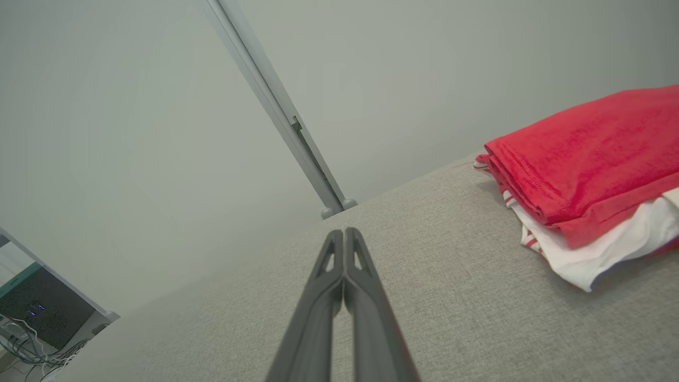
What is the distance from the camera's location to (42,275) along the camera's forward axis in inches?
60.65

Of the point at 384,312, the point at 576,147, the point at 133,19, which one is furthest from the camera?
the point at 133,19

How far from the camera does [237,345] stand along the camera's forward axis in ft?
0.871

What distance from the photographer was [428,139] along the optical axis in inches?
26.78

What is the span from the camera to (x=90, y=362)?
16.38 inches

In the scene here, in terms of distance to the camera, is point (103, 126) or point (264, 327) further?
point (103, 126)

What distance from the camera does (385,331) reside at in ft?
0.200

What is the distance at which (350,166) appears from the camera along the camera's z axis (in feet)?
2.350

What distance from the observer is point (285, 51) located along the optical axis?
0.583 m

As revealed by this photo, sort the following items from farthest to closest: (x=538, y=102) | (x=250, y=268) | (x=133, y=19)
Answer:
1. (x=538, y=102)
2. (x=133, y=19)
3. (x=250, y=268)

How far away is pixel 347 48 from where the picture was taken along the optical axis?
0.580m

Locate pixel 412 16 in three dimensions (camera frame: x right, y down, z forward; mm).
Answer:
(160, -415, 551)

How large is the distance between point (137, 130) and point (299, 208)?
17.97 inches

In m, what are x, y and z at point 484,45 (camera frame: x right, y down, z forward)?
(0.326, -0.370, 0.576)

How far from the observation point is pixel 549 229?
191mm

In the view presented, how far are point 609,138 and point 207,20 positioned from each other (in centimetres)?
70.0

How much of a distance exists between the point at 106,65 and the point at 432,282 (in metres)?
0.811

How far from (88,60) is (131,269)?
63.8 centimetres

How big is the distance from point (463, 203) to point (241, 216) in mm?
660

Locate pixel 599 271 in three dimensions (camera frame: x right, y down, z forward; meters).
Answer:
(0.141, 0.033, 0.136)

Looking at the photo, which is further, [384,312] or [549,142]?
[549,142]

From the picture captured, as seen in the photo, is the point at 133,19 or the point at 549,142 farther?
the point at 133,19

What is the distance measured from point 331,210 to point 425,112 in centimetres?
36.4
